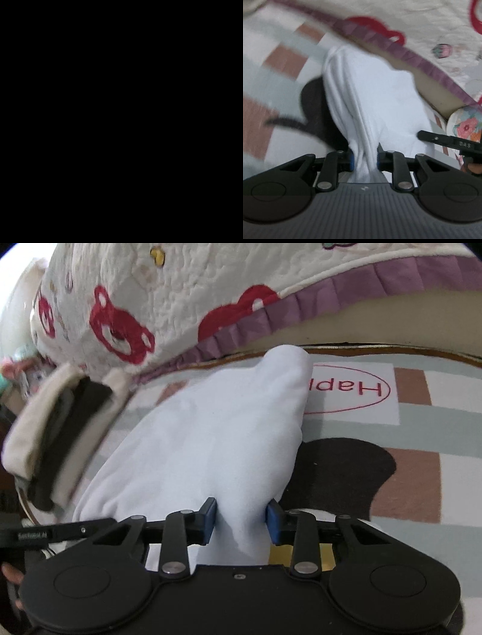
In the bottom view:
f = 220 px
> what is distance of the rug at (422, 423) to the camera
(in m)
I'd say 0.180m.
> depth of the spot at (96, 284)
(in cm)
Roughly 32.5cm from the viewpoint.
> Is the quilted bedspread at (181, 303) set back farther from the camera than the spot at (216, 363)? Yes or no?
no
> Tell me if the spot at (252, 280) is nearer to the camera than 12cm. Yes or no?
no
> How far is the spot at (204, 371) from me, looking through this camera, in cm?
Roughly 42.7cm.
